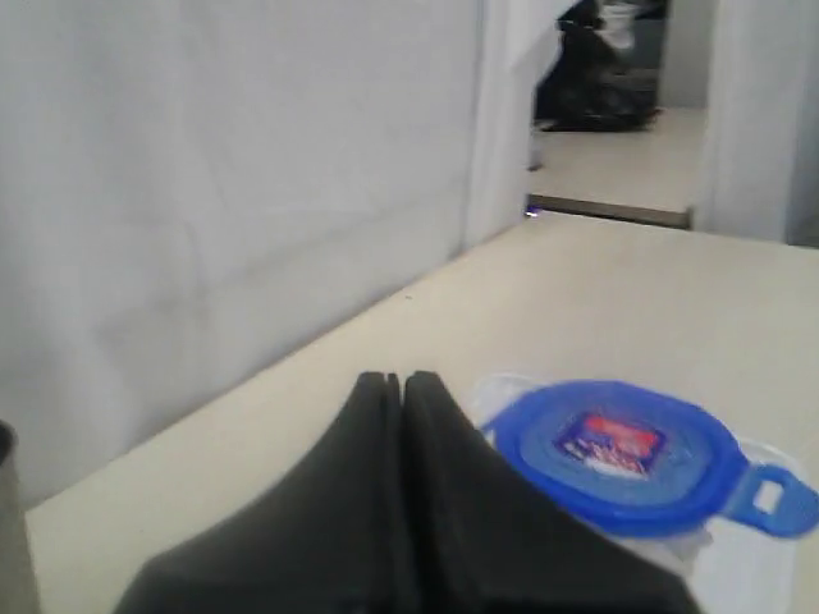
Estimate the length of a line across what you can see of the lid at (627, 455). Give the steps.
Physical size ≈ 8.6 cm
Opposite edges: (519, 399), (724, 507)
Apparent size = √((724 - 519)² + (507 - 399)²) = 232 px
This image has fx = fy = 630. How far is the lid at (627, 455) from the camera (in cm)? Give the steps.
Depth = focal length · physical size / apparent size = 630 · 8.6 / 232 = 23.4 cm
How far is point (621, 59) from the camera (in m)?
2.06
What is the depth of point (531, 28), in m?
0.87
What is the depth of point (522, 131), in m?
0.98
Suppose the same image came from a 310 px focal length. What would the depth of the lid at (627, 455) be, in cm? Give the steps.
Depth = focal length · physical size / apparent size = 310 · 8.6 / 232 = 11.5 cm
